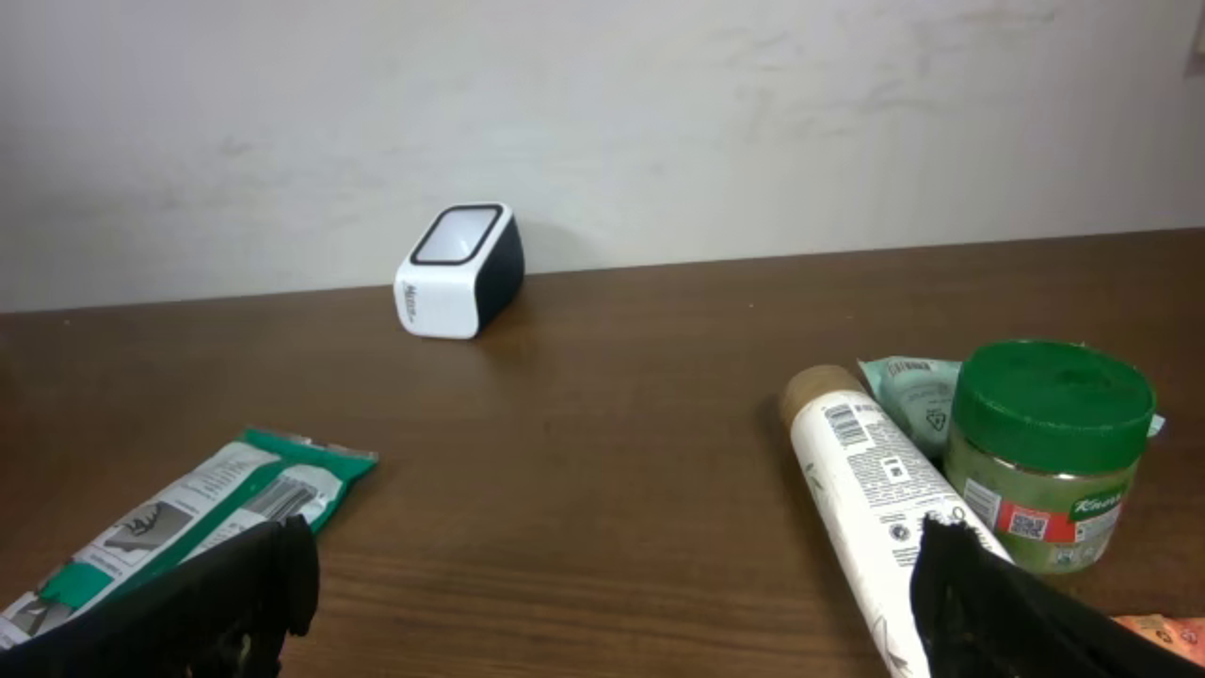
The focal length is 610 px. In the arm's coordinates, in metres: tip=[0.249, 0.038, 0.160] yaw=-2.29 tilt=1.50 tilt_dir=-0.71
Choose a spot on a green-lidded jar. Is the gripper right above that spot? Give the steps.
Green-lidded jar: at (1045, 452)
Spot straight below the gripper: below the picture
Error right in the picture ≈ 0.157 m
Error up in the picture ≈ 0.117 m
Picture right, in the arm's axes = (cos(yaw), sin(yaw)) = (cos(-2.29), sin(-2.29)) = (-0.659, -0.752)
Picture up, in the arm's axes = (-sin(yaw), cos(yaw)) = (0.752, -0.659)
Move = error right × picture right + error up × picture up = 0.157 × (-0.659, -0.752) + 0.117 × (0.752, -0.659) = (-0.015, -0.195) m
New position = tip + move = (0.249, 0.038) + (-0.015, -0.195) = (0.234, -0.157) m
Distance to move = √((-0.015)² + (-0.195)²) = 0.196 m
Lined up (within 0.02 m)? 0.196 ≥ 0.02, so no
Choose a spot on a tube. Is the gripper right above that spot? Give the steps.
Tube: at (876, 498)
Spot straight below the gripper: below the picture
Error right in the picture ≈ 0.096 m
Error up in the picture ≈ 0.124 m
Picture right, in the arm's axes = (cos(yaw), sin(yaw)) = (cos(-2.29), sin(-2.29)) = (-0.659, -0.752)
Picture up, in the arm's axes = (-sin(yaw), cos(yaw)) = (0.752, -0.659)
Move = error right × picture right + error up × picture up = 0.096 × (-0.659, -0.752) + 0.124 × (0.752, -0.659) = (0.030, -0.154) m
New position = tip + move = (0.249, 0.038) + (0.030, -0.154) = (0.279, -0.116) m
Distance to move = √(0.030² + (-0.154)²) = 0.157 m
Lined up (within 0.02 m)? 0.157 ≥ 0.02, so no
